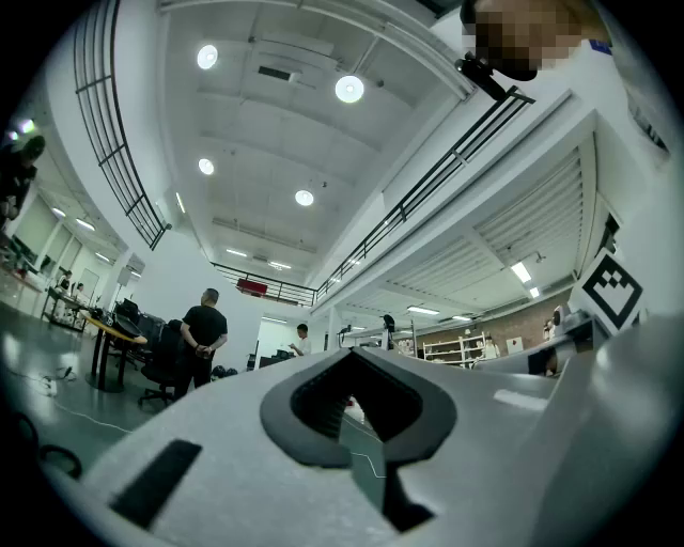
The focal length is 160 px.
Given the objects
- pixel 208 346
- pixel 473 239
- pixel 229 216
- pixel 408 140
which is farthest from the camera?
pixel 229 216

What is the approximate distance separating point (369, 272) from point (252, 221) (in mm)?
5912

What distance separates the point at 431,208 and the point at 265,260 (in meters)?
8.669

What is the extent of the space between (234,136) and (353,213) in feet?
13.937

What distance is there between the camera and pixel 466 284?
10.796 feet

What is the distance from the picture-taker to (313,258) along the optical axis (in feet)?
27.089

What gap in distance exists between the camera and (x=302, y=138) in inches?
140.87

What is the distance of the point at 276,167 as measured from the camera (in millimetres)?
4243

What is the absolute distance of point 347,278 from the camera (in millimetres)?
3532

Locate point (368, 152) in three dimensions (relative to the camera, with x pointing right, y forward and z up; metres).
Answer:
(0.595, 3.869, 3.298)

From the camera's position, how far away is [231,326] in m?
3.472

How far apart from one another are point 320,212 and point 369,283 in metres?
4.016

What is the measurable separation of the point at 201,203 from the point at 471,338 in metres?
11.811

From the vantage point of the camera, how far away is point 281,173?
444.7 cm

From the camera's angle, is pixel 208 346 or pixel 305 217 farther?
pixel 305 217

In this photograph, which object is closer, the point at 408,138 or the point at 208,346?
the point at 208,346

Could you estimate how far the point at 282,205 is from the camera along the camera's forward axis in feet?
18.132

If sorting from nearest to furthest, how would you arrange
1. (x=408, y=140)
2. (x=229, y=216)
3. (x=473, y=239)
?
1. (x=473, y=239)
2. (x=408, y=140)
3. (x=229, y=216)

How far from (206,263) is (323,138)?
465.1cm

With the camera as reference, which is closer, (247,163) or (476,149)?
(476,149)

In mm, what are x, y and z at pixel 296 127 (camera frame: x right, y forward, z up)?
(-1317, 3317, 3778)

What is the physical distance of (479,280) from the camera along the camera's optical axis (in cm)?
306.7

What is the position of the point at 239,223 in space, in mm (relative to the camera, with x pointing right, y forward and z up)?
(-4739, 6267, 2096)
